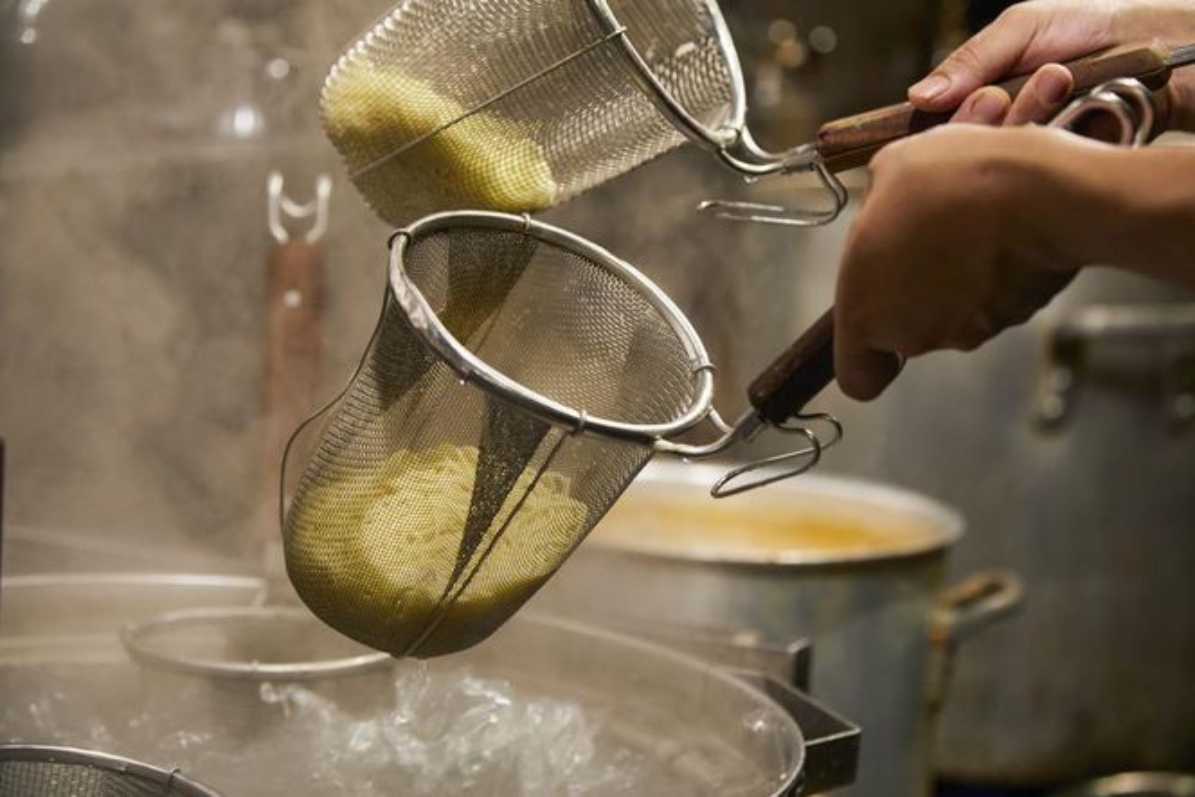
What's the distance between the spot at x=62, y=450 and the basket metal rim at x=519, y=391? around 55.9 cm
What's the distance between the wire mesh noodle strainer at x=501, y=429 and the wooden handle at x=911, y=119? around 21.6 cm
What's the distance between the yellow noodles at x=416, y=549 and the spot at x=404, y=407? around 5.8 cm
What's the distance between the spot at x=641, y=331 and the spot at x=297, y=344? around 37.1 cm
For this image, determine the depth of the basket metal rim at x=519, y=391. around 72.8 cm
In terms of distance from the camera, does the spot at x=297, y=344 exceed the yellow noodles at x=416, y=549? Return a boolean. true
